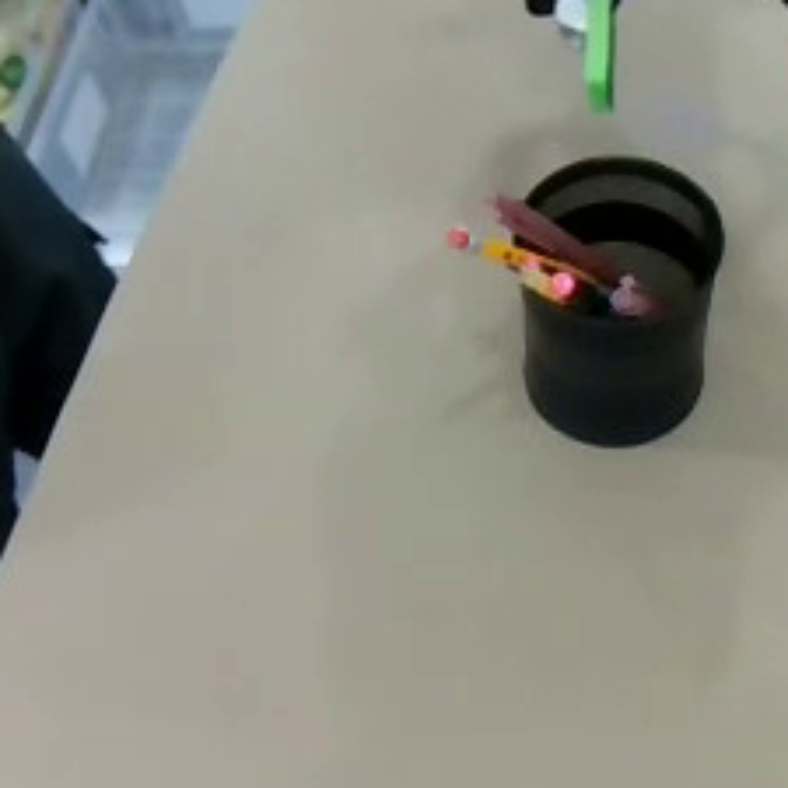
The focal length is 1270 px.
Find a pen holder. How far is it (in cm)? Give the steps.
Location: (614, 383)
Opposite edges: (617, 447), (627, 160)
Span in the image = √((627 − 617)² + (447 − 160)²) = 287 px
Real span ≈ 12.3 cm
Depth = focal length × real span ÷ span in the image = 1270 × 12.3 ÷ 287 = 54.4 cm
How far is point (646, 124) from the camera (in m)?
0.63
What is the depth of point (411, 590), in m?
0.54
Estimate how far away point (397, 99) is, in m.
0.65
